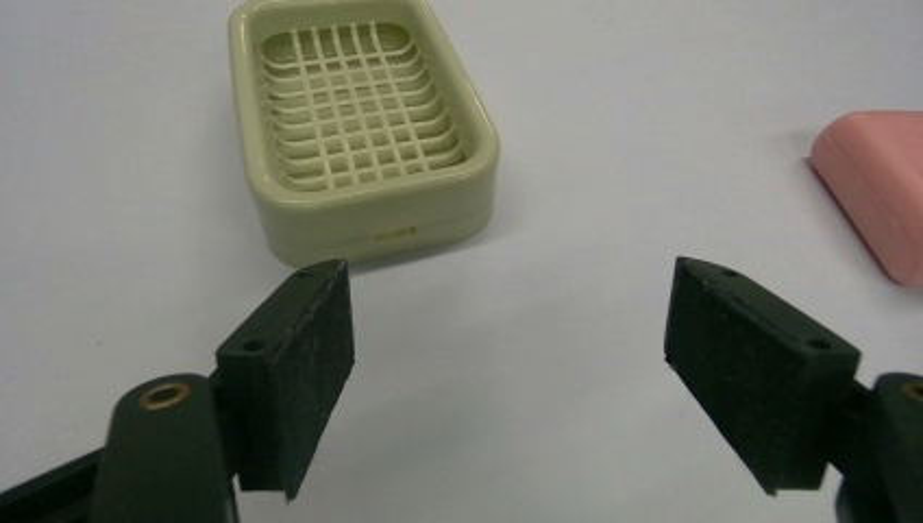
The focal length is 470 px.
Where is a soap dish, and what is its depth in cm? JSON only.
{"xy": [364, 120], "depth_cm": 18.9}
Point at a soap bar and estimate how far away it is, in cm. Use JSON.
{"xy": [878, 190], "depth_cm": 18.6}
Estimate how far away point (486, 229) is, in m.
0.184
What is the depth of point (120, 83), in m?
0.211
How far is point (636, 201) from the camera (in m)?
0.198
